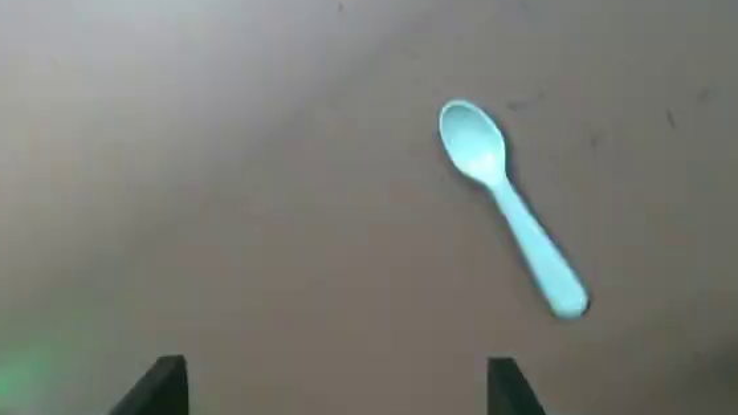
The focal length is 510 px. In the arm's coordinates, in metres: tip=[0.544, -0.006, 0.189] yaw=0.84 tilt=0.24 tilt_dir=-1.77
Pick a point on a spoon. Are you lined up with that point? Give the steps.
Spoon: pixel (472, 138)
Spot straight below the gripper: (417, 201)
Offset right in the picture ≈ 0.033 m
Offset up in the picture ≈ 0.042 m
Picture right, in the arm's axes = (cos(yaw), sin(yaw)) = (cos(0.84), sin(0.84)) = (0.667, 0.745)
Picture up, in the arm's axes = (-sin(yaw), cos(yaw)) = (-0.745, 0.667)
Move = offset right × picture right + offset up × picture up = 0.033 × (0.667, 0.745) + 0.042 × (-0.745, 0.667) = (-0.009, 0.053) m
New position = tip + move = (0.544, -0.006) + (-0.009, 0.053) = (0.535, 0.047) m
Distance to move = √((-0.009)² + 0.053²) = 0.054 m
Lined up (within 0.02 m)? 0.054 ≥ 0.02, so no
